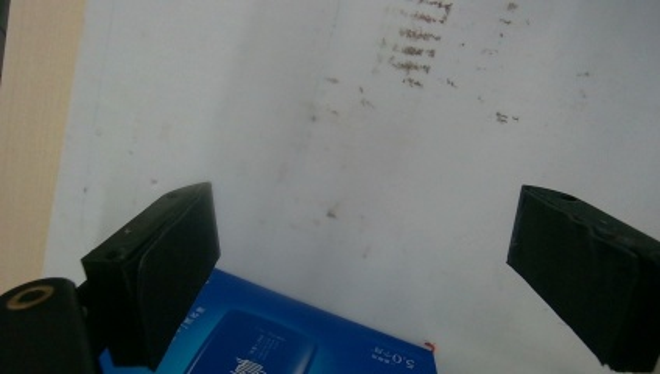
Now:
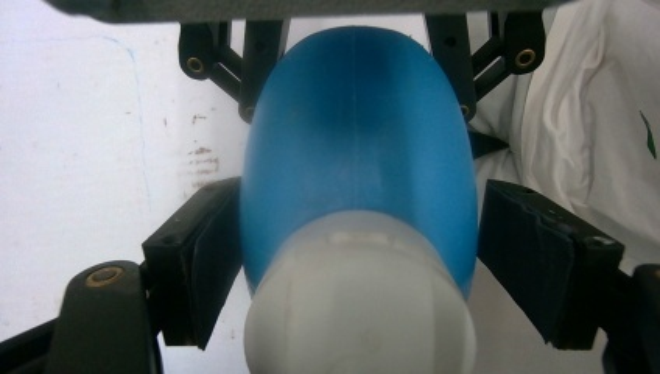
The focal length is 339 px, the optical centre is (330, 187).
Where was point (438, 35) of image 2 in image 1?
moved
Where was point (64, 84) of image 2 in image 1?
out of view
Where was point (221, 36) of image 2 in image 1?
moved
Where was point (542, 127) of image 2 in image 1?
out of view
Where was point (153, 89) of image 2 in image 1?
out of view
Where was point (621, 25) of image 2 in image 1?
out of view
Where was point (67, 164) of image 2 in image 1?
out of view
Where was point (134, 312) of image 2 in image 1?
on the gripper
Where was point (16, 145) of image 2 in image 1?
out of view
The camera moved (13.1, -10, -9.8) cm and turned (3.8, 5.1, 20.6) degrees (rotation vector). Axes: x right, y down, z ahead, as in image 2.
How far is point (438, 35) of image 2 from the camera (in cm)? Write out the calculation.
Match in image 1: it moved, so can't triangulate
Depth ≈ 9.5 cm
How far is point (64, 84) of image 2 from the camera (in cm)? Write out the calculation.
Match in image 1: out of view, so can't triangulate
Depth ≈ 34.1 cm
